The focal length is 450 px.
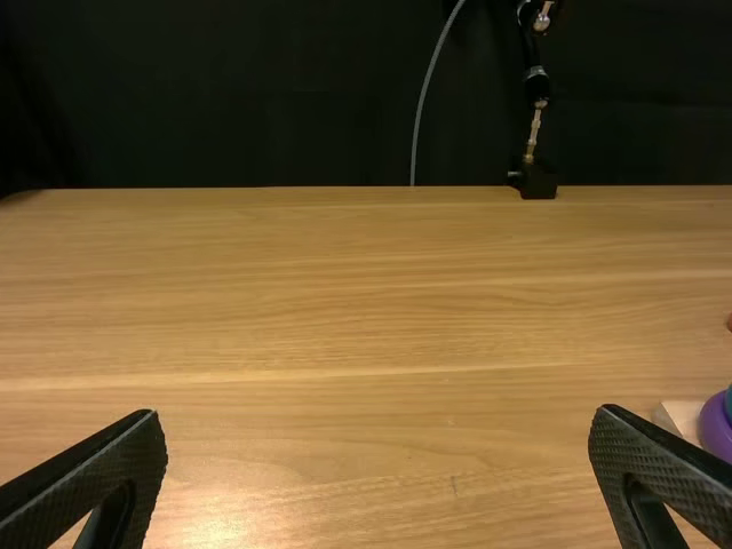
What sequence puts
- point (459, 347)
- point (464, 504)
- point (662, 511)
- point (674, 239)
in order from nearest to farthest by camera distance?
point (662, 511) < point (464, 504) < point (459, 347) < point (674, 239)

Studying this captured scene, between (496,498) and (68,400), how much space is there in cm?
26.7

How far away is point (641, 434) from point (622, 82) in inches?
30.38

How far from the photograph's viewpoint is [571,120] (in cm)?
70.8

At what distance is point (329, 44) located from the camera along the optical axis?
60.2cm

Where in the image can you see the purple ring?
[714, 429]

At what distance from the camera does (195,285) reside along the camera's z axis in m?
0.398

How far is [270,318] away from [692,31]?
735mm

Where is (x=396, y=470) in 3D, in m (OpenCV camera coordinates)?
(0.015, 0.110, 0.248)

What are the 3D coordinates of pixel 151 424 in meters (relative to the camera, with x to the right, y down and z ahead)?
(-0.038, 0.027, 0.077)

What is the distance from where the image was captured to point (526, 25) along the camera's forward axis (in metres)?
0.487

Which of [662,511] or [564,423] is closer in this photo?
[662,511]

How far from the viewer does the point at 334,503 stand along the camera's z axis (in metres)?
0.230

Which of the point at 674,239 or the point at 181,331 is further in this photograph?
the point at 674,239

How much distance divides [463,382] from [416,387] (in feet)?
0.109

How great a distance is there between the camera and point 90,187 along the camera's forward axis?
669 millimetres

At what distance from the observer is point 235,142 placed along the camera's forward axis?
0.655 m

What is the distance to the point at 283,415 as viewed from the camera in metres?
0.278
